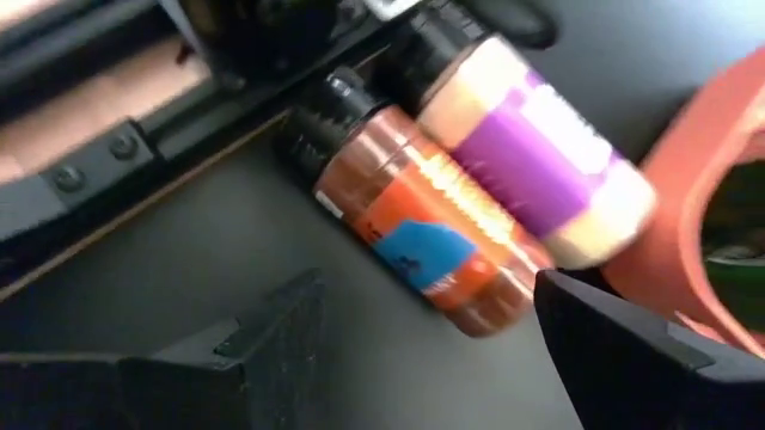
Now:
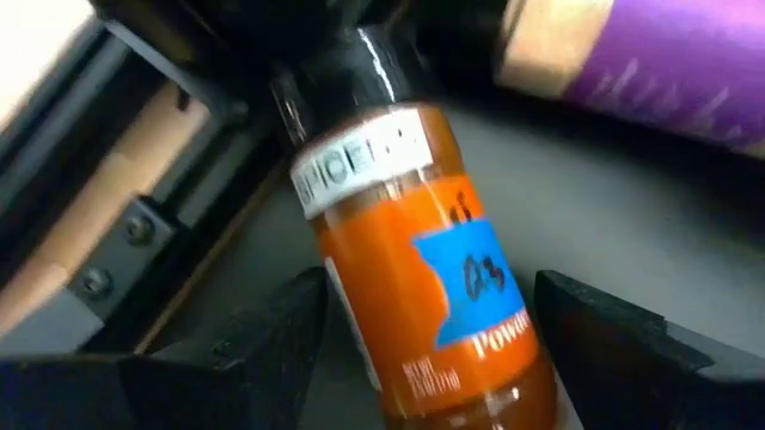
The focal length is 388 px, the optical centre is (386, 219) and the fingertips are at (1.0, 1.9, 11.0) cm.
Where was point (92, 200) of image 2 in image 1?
[69, 109]
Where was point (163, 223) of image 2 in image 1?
[146, 148]
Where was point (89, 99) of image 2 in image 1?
[96, 33]
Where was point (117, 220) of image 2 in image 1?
[105, 133]
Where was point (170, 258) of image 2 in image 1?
[144, 177]
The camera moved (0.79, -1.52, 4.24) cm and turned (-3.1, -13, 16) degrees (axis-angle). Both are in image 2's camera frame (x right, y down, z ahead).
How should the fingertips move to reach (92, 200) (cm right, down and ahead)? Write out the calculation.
Same point in image 1: (69, 109)
Lens distortion: small
Without the rotation = (69, 109) rotated by (3.1, 13, -16) degrees = (174, 173)
Disparity in x = 174 - 92 = 82 px
Pixels from centre = 174 - 386 = -212 px
Depth = (focal length * move right - pixels from centre * move ahead) / disparity = (388 * 0.79 - (-212) * 4.24) / 82 = (306.52 - (-898.88)) / 82 = 1205.4 / 82 = 14.7 cm
Right of the camera = (x - centre x) * depth / focal length = (92 - 386) * 14.7 / 388 = -11.1 cm
Down from the camera = (y - centre y) * depth / focal length = (200 - 219) * 14.7 / 388 = -0.7 cm
Offset = (right, down, depth) - fingertips = (-11.1, -0.7, 14.7) - (1.0, 1.9, 11.0) = (-12.1, -2.6, 3.7) cm
Between the fingers? no
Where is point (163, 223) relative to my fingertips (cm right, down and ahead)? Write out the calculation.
Same point in image 1: (146, 148)
Lens distortion: small
Without the rotation = (146, 148) rotated by (3.1, 13, -16) degrees = (241, 186)
Disparity in x = 241 - 163 = 78 px
Pixels from centre = 241 - 386 = -145 px
Depth = (focal length * move right - pixels from centre * move ahead) / disparity = (388 * 0.79 - (-145) * 4.24) / 78 = (306.52 - (-614.8)) / 78 = 921.32 / 78 = 11.8 cm
Right of the camera = (x - centre x) * depth / focal length = (163 - 386) * 11.8 / 388 = -6.8 cm
Down from the camera = (y - centre y) * depth / focal length = (223 - 219) * 11.8 / 388 = 0.1 cm
Offset = (right, down, depth) - fingertips = (-6.8, 0.1, 11.8) - (1.0, 1.9, 11.0) = (-7.8, -1.8, 0.8) cm
Between the fingers? no
